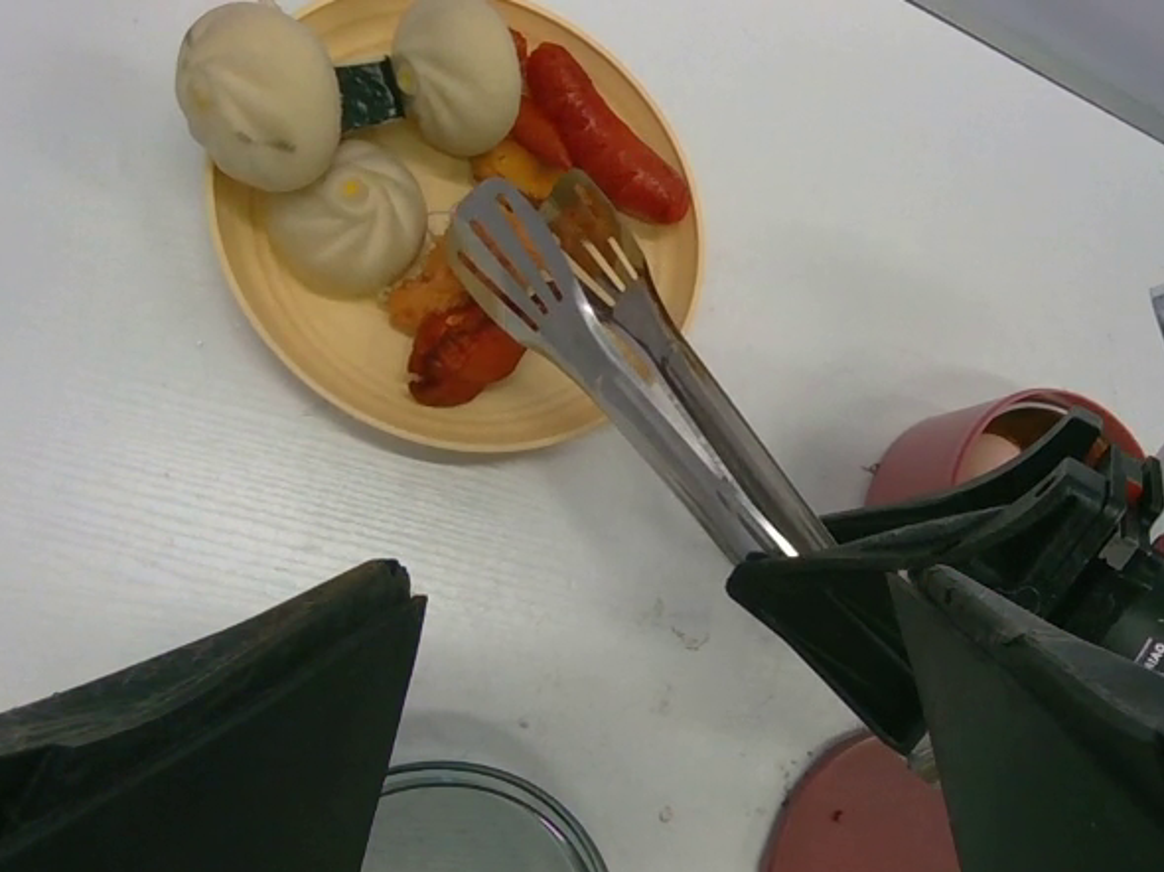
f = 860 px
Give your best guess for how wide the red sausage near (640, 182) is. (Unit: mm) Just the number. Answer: 28
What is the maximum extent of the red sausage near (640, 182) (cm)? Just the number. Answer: 9.2
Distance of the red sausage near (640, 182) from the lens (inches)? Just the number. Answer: 14.6
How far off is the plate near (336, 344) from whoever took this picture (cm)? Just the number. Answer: 33.8
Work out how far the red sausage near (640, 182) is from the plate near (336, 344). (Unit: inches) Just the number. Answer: 5.7
